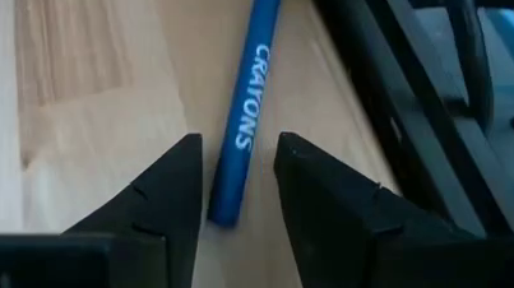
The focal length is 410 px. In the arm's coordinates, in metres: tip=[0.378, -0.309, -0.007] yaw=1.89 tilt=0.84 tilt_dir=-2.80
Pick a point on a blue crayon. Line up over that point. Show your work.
Blue crayon: at (249, 100)
Spot straight below the gripper: (240, 157)
Gap right in the picture ~ 0.003 m
Gap up in the picture ~ 0.016 m
Picture right, in the arm's axes = (cos(yaw), sin(yaw)) = (cos(1.89), sin(1.89)) = (-0.314, 0.949)
Picture up, in the arm's axes = (-sin(yaw), cos(yaw)) = (-0.949, -0.314)
Move = gap right * picture right + gap up * picture up = 0.003 * (-0.314, 0.949) + 0.016 * (-0.949, -0.314) = (-0.016, -0.002) m
Goal = tip + move = (0.378, -0.309) + (-0.016, -0.002) = (0.362, -0.311) m
Length of the move = sqrt((-0.016)**2 + (-0.002)**2) = 0.016 m
Lined up to begin with (within 0.02 m)? 0.016 < 0.02, so yes
